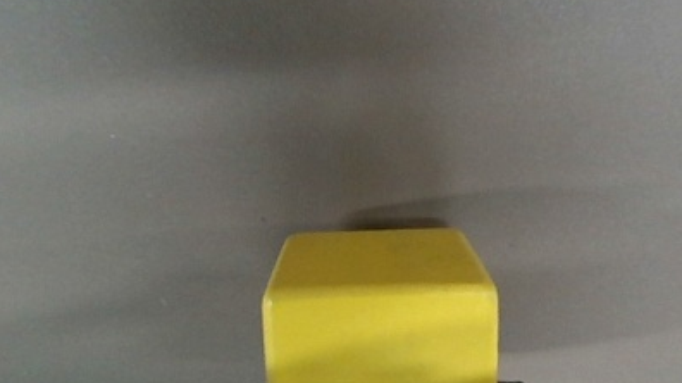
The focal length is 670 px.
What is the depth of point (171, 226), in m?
0.201
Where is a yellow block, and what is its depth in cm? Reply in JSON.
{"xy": [379, 318], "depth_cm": 13.6}
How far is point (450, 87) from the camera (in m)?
0.191
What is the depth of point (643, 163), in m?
0.199
